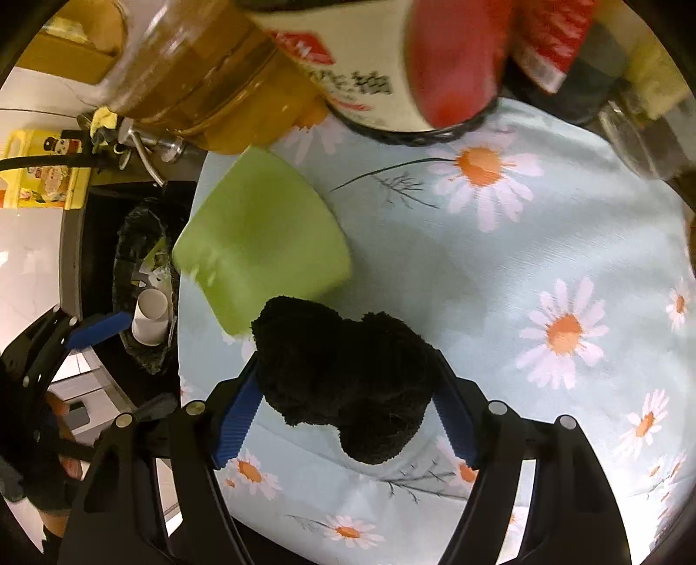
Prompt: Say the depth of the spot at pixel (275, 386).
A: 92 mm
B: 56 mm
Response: A

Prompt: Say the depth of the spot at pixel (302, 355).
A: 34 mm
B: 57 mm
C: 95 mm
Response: C

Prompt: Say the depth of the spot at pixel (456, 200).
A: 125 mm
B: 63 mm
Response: A

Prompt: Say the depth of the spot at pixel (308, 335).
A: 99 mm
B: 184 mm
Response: A

